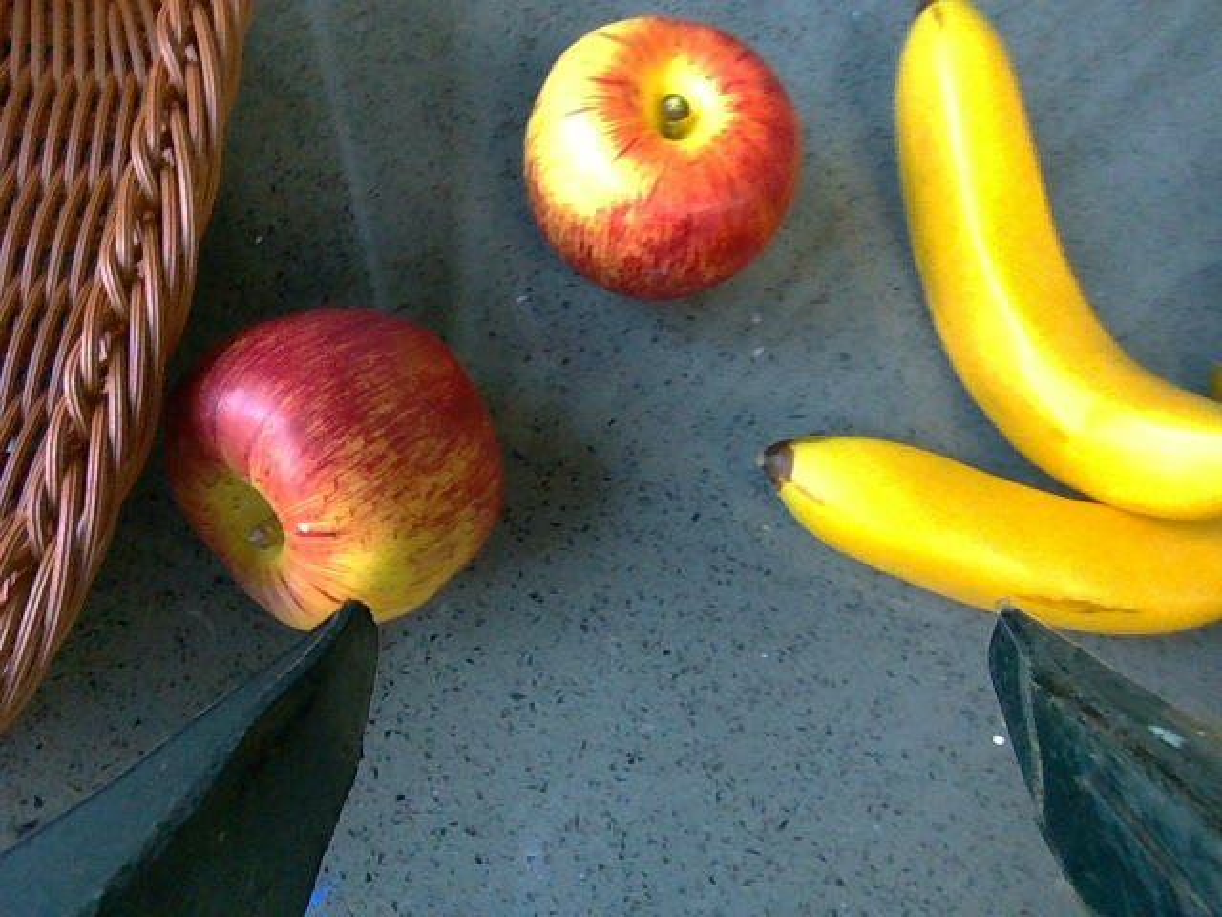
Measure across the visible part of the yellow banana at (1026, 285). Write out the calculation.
Real size ~ 16.5 cm
Edges: (898, 73), (1164, 515)
Apparent size = sqrt((1164 - 898)**2 + (515 - 73)**2) = 516 px
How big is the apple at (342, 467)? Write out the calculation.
Real size ~ 6.9 cm
Edges: (240, 331), (435, 591)
Apparent size = sqrt((435 - 240)**2 + (591 - 331)**2) = 325 px
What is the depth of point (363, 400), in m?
0.151
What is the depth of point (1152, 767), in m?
0.073
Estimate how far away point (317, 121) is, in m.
0.241
